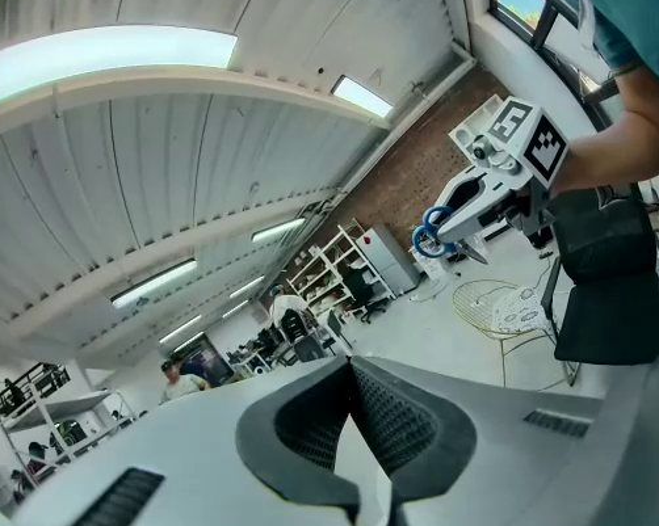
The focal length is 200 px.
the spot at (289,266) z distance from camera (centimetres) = 645
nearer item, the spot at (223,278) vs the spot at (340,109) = spot at (340,109)
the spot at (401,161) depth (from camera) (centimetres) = 373
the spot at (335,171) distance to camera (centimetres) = 413
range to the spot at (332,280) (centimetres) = 558
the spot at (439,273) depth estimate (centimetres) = 366
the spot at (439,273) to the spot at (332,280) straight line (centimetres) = 288
